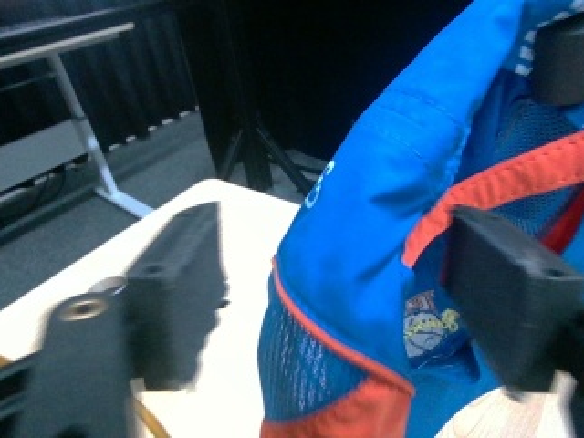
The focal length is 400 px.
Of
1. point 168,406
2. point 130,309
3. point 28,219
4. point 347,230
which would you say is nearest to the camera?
point 130,309

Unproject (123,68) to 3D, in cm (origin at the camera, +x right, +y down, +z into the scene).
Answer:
(-90.7, -81.0, 213.4)

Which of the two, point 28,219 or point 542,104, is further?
point 28,219

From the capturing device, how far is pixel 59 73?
147.5cm

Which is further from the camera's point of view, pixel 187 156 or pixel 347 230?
pixel 187 156

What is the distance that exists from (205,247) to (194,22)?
142.8cm

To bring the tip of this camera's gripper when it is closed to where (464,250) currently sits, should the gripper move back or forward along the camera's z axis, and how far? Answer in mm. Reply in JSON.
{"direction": "back", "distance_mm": 21}

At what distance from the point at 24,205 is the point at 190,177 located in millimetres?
778

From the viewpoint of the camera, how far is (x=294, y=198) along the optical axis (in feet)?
5.476

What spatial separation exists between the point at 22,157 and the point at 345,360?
183.1cm

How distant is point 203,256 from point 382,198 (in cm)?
4.1

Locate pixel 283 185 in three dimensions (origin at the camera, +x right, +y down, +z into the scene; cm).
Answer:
(-3.6, -15.0, 176.3)

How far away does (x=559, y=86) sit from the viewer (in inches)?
4.12

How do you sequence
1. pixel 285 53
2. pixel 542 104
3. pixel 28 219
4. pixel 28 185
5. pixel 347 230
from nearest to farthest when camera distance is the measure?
pixel 347 230 → pixel 542 104 → pixel 285 53 → pixel 28 219 → pixel 28 185

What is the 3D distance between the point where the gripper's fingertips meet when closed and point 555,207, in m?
0.093

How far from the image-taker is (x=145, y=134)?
237.5 centimetres

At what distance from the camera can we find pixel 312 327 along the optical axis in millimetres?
90

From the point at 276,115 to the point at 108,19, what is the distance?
0.706 metres

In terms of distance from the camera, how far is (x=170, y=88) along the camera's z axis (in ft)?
7.886

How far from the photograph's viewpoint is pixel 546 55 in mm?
100

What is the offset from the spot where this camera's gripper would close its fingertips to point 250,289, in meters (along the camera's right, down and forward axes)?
(-0.057, 0.071, 0.330)

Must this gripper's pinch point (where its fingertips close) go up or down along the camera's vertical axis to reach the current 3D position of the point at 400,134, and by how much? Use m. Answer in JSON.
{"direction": "up", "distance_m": 0.028}

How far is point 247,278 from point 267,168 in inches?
51.14

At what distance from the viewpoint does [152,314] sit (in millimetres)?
69

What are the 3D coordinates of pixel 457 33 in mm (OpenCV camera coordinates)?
(43, -48, 102)

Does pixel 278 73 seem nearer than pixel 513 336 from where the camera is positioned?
No

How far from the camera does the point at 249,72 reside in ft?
4.666
